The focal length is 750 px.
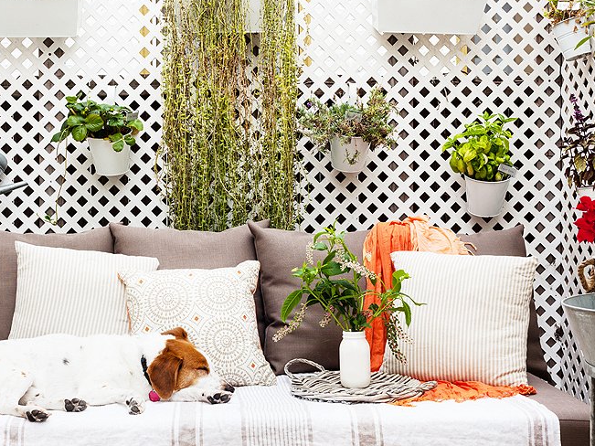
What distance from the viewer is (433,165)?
11.4ft

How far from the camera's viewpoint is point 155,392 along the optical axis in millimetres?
2395

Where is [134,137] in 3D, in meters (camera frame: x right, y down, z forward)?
(-0.72, -0.38, 3.28)

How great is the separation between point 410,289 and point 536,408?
0.58m

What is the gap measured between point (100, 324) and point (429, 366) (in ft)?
3.93

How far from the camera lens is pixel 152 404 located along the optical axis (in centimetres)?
236

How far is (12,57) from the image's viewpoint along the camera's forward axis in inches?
129

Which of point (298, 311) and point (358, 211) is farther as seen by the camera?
point (358, 211)

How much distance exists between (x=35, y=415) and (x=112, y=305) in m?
0.62

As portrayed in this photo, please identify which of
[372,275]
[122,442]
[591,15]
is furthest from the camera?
[591,15]

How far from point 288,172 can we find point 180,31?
768 millimetres

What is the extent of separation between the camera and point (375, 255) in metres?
2.87

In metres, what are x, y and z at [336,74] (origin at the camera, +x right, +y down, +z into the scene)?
(0.18, -0.67, 3.42)

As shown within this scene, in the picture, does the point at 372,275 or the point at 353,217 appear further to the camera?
the point at 353,217

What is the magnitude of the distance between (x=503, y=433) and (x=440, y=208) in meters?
1.37

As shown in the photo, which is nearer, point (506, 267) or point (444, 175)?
point (506, 267)

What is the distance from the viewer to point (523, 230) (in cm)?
323

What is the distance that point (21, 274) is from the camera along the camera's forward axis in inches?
109

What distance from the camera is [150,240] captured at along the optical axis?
9.74 feet

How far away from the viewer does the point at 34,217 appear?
3.29 m

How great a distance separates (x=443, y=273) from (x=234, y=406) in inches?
34.7

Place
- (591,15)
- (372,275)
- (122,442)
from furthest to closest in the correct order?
1. (591,15)
2. (372,275)
3. (122,442)

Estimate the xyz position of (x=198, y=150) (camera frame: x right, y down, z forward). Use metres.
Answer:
(-0.43, -0.32, 3.27)
